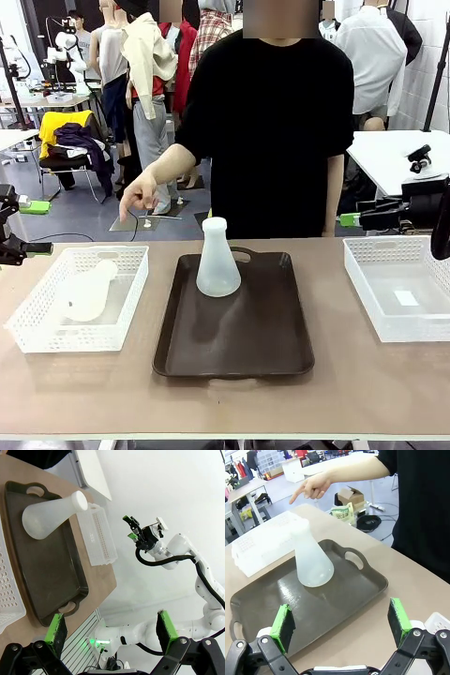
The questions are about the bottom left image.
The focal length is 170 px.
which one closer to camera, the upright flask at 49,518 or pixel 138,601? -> The upright flask at 49,518.
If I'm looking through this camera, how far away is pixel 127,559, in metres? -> 1.814 m.
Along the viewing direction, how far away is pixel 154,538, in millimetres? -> 692 mm.
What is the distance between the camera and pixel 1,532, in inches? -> 10.0 in.
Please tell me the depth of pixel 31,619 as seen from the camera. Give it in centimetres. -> 36.2 cm.
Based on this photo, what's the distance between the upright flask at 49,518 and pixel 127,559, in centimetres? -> 145.6 cm.
